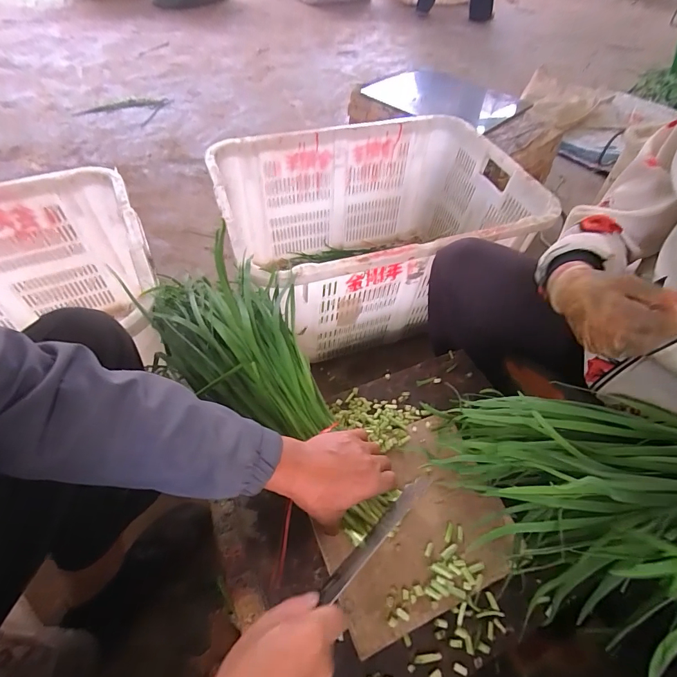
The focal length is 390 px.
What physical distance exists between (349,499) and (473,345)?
0.443 m

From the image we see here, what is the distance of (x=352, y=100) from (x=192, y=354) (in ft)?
3.901

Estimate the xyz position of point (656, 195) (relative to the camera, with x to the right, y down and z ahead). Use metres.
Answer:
(0.409, -0.183, 0.498)

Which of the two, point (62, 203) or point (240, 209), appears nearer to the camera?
point (62, 203)

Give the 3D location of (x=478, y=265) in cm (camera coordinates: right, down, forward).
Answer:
(24.1, -12.6, 66.5)

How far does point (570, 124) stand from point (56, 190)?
241.6 centimetres

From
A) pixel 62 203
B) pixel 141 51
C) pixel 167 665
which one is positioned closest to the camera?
pixel 167 665

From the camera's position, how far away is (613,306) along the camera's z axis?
40.8 cm

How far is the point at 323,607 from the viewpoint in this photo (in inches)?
13.13

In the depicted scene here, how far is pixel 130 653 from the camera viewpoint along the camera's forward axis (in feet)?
2.006

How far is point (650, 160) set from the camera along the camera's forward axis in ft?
1.658

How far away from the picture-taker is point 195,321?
540mm

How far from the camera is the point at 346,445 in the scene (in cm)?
44.7

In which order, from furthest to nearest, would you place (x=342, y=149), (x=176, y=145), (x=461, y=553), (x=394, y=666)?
(x=176, y=145) > (x=342, y=149) > (x=461, y=553) > (x=394, y=666)

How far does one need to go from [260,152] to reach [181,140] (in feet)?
2.915

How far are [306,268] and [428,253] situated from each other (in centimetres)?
23.1

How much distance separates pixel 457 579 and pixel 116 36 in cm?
287.7

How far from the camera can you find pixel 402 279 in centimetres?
77.6

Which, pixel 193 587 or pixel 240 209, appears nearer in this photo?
pixel 193 587

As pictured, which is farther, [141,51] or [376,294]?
[141,51]

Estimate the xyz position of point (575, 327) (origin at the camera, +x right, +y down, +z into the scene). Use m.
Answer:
(0.277, -0.013, 0.452)

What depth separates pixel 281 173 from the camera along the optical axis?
3.122 feet

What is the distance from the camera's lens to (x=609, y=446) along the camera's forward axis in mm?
402
